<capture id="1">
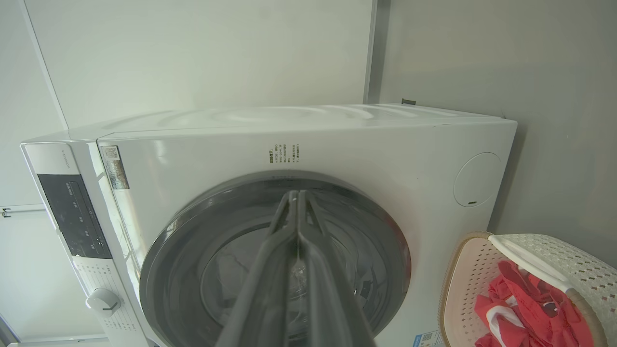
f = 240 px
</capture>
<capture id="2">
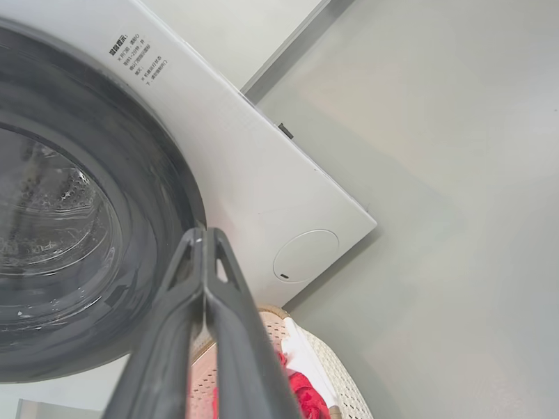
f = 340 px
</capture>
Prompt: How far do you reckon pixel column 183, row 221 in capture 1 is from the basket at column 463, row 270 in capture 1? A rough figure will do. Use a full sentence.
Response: The straight-line distance between pixel column 183, row 221 in capture 1 and the basket at column 463, row 270 in capture 1 is 0.50 meters.

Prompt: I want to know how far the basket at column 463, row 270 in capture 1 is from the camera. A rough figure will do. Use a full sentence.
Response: The estimated depth of the basket at column 463, row 270 in capture 1 from the camera is 0.44 meters.

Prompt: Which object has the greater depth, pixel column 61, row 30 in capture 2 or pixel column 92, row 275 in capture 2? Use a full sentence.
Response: Of pixel column 61, row 30 in capture 2 and pixel column 92, row 275 in capture 2, the camera is farther from pixel column 92, row 275 in capture 2.

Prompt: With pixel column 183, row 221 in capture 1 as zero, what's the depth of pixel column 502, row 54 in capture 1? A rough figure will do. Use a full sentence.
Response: Pixel column 502, row 54 in capture 1 is farther from the camera than pixel column 183, row 221 in capture 1 by 0.11 meters.

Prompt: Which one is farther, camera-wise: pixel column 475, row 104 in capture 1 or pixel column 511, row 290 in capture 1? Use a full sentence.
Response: Between pixel column 475, row 104 in capture 1 and pixel column 511, row 290 in capture 1, the object deeper in the scene is pixel column 475, row 104 in capture 1.

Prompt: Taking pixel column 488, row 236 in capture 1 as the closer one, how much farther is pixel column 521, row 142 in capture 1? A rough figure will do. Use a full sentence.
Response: With pixel column 488, row 236 in capture 1 set to zero depth, pixel column 521, row 142 in capture 1 sits at 0.08 meters.

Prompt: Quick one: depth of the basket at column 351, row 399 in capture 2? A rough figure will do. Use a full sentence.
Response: The camera sees the basket at column 351, row 399 in capture 2 at a depth of 0.41 meters.

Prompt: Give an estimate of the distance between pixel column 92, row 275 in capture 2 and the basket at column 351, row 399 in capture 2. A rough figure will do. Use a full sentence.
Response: Taking depth into account, pixel column 92, row 275 in capture 2 and the basket at column 351, row 399 in capture 2 are 0.36 meters apart.

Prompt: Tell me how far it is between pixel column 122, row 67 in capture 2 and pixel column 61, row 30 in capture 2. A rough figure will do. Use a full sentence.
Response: The distance from pixel column 122, row 67 in capture 2 to pixel column 61, row 30 in capture 2 is 0.06 meters.

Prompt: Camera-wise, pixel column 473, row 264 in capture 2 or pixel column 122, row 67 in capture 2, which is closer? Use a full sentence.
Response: Of pixel column 122, row 67 in capture 2 and pixel column 473, row 264 in capture 2, the one nearer the lens is pixel column 122, row 67 in capture 2.

